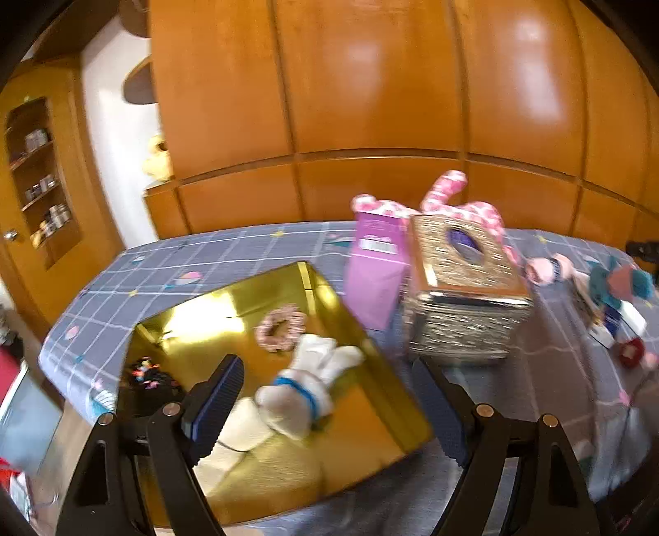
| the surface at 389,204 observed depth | 35.7 centimeters |
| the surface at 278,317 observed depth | 31.0 centimeters |
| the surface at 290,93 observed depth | 43.2 centimeters |
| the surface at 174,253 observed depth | 58.2 centimeters |
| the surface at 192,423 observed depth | 6.2 centimeters |
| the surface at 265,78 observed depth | 41.1 centimeters |
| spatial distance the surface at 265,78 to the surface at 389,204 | 41.6 centimeters |
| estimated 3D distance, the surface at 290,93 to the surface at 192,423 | 59.8 centimeters |
